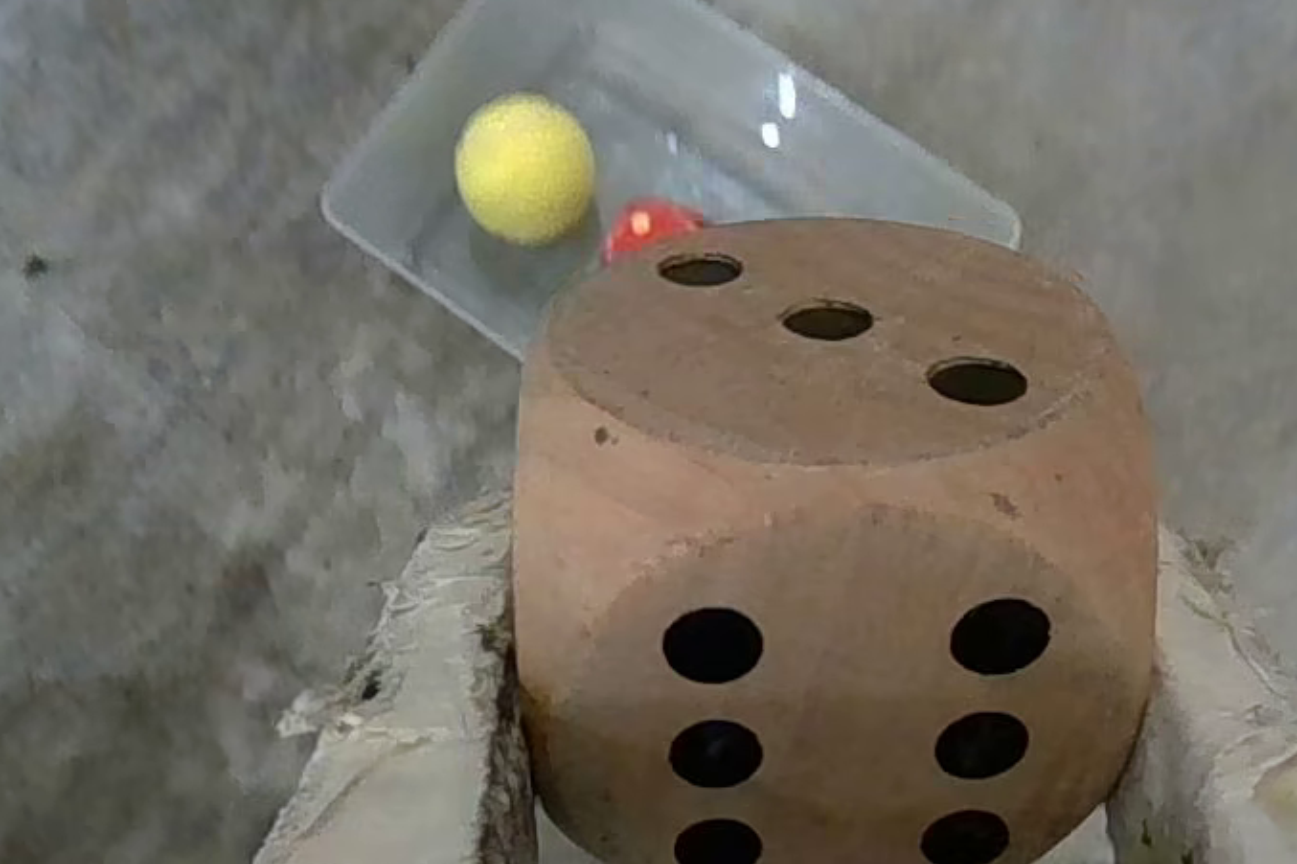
- Jaw opening for the ball?
1: 9.6 centimeters 2: 4.3 centimeters 3: 14.4 centimeters 4: 6.4 centimeters
- 4
